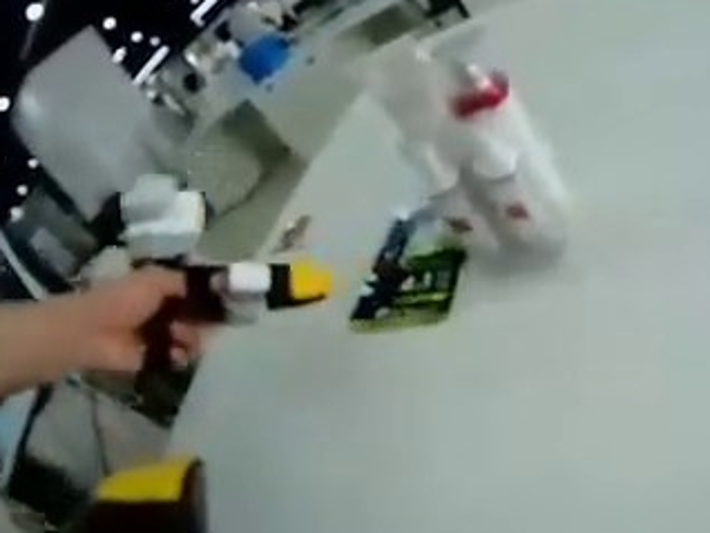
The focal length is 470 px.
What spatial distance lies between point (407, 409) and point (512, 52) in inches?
23.17

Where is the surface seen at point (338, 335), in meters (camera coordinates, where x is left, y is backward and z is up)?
(0.017, -0.434, -0.064)

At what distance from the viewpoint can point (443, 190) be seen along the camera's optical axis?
316 millimetres

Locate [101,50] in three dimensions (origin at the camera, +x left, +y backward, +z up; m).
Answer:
(2.663, -3.799, 2.042)

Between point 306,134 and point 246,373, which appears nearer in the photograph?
point 246,373

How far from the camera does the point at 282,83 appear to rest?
275.8cm

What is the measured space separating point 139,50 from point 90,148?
1.751 metres

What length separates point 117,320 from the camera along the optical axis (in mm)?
312

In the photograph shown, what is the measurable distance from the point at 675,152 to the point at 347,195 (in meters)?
0.432

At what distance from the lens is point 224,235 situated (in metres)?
3.622

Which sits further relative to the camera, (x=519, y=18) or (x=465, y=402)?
(x=519, y=18)

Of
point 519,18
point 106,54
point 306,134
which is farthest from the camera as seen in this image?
point 106,54

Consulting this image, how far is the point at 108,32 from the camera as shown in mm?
4420

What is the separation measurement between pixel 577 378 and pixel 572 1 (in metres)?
0.739

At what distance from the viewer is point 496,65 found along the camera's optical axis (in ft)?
2.125

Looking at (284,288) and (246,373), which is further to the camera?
(246,373)

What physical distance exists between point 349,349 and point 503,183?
201 millimetres

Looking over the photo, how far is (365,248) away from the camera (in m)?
0.511

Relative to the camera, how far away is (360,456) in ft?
1.044

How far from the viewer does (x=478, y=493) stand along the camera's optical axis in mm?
238

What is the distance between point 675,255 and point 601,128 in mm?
188

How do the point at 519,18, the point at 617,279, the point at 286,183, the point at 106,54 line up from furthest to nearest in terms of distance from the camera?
the point at 106,54 > the point at 286,183 > the point at 519,18 > the point at 617,279

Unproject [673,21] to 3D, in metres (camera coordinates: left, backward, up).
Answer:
(-0.382, -0.428, 0.319)
